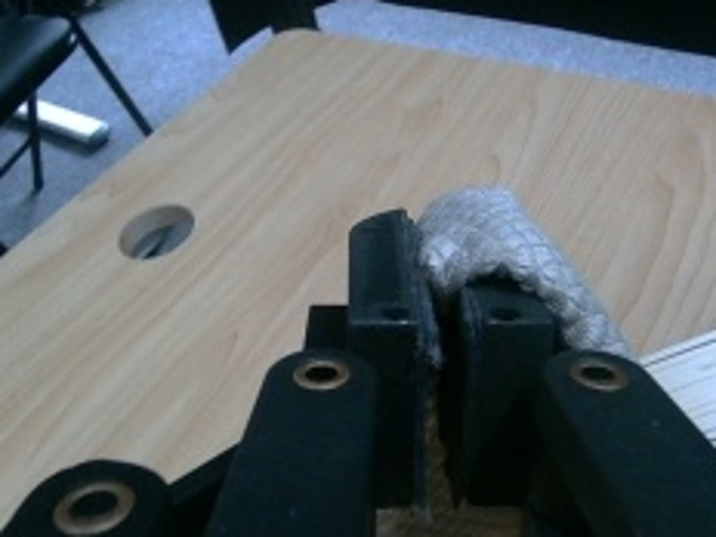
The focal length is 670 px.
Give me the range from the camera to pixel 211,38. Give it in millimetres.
Roughly 1890 millimetres.
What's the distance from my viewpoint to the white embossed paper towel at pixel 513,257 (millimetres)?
Roughly 94 millimetres.
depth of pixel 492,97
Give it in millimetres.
Roughly 461 millimetres.
